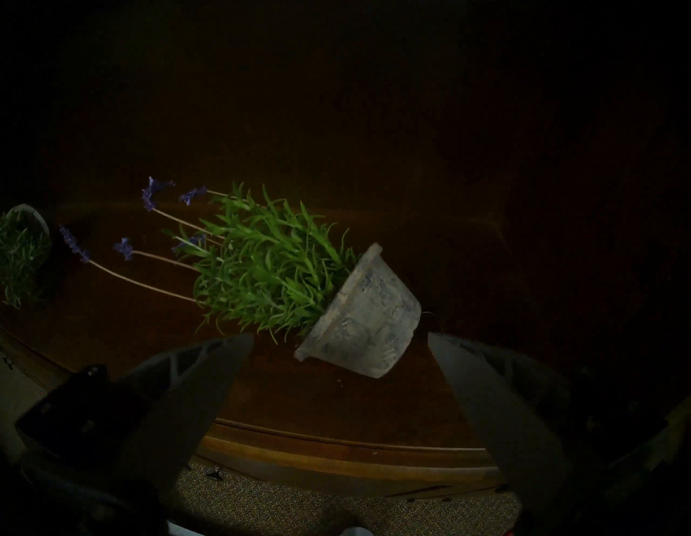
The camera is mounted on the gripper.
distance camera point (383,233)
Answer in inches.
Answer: about 13.1in
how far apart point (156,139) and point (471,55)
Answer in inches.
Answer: about 15.7in
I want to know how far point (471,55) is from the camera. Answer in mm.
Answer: about 224mm
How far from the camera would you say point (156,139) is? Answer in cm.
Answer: about 32.3cm
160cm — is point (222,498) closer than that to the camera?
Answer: yes
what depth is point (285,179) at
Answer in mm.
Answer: about 349mm
